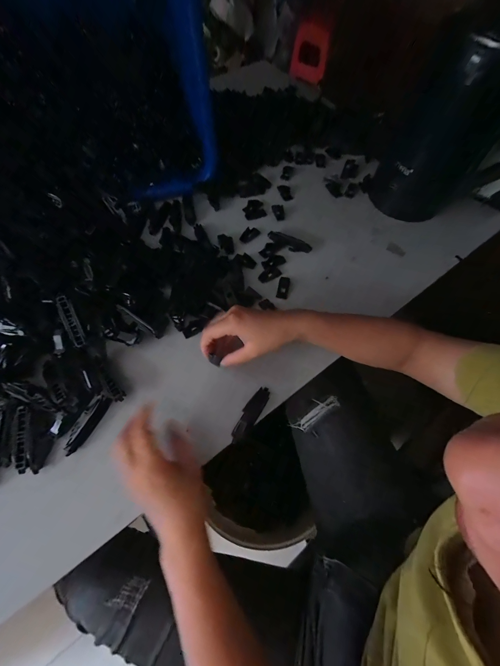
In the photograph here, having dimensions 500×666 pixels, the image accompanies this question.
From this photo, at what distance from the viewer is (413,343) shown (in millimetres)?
345

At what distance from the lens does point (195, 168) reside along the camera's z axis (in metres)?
0.526

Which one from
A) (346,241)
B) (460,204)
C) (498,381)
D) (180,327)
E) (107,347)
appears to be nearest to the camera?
(498,381)

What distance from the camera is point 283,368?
0.393 m

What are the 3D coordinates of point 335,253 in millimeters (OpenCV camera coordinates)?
(154, -143, 481)

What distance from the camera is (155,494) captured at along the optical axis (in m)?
0.267

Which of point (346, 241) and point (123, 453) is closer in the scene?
point (123, 453)

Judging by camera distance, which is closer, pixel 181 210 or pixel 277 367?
pixel 277 367

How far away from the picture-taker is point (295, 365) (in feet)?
1.281

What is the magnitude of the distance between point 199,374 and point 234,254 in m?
0.227

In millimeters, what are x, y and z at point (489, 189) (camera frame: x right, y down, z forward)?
(465, -278, 518)

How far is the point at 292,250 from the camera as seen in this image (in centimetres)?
48.2

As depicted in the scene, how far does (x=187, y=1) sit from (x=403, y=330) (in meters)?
0.525

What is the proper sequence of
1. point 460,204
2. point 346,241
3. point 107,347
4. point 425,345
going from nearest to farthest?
point 425,345 → point 107,347 → point 346,241 → point 460,204

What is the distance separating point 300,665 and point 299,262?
53.9cm

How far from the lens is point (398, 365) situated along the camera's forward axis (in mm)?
374

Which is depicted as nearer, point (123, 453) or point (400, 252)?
point (123, 453)

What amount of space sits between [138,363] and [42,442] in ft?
0.490

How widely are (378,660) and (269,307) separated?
414 mm

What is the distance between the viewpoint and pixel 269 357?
393mm

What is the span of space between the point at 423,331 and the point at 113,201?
1.809 ft

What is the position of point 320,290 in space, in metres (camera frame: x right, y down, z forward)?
(0.122, -0.075, 0.463)

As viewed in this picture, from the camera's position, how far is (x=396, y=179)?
53.1cm
